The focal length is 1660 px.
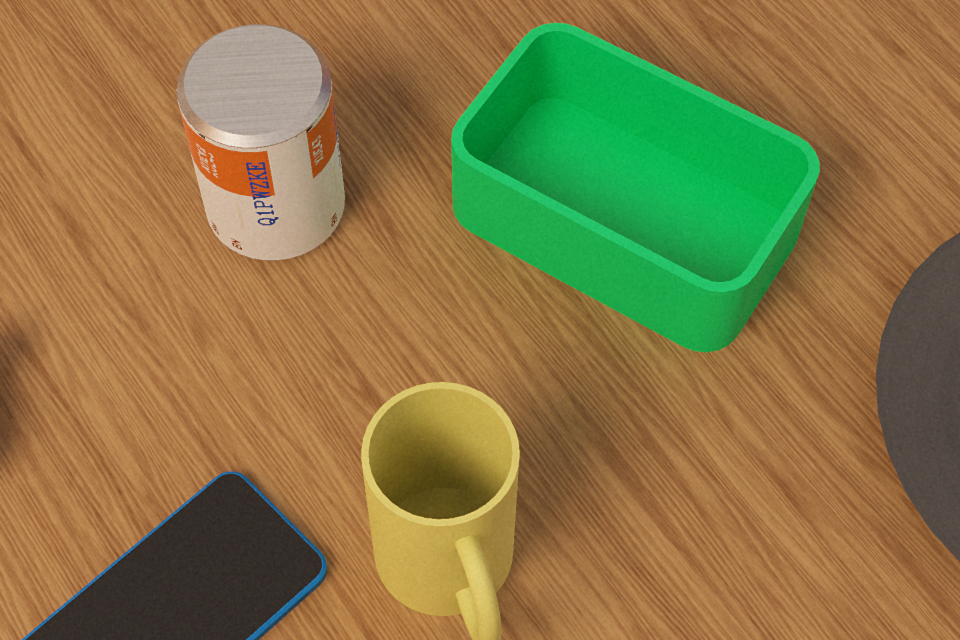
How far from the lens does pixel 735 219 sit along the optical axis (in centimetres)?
88.2

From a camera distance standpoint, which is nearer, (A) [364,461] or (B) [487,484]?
(A) [364,461]

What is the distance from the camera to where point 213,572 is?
2.549 ft

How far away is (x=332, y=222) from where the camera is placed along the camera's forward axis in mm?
867

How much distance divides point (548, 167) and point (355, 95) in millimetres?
118

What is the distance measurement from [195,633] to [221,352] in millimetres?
151

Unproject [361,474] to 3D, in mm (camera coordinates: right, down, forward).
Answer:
(-58, 76, 811)

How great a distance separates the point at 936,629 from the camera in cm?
77.4

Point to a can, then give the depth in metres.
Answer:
[263, 140], 0.777 metres

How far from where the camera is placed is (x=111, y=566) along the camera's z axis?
2.553 ft

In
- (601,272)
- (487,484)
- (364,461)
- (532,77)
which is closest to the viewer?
(364,461)

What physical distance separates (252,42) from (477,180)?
130 mm

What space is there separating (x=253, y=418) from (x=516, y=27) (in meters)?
0.28

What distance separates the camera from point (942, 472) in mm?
799

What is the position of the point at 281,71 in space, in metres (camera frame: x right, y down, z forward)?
(-0.095, -0.119, 0.794)

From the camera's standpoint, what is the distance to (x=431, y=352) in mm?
845

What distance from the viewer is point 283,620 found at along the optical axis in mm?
774

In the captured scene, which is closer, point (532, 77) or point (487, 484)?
point (487, 484)
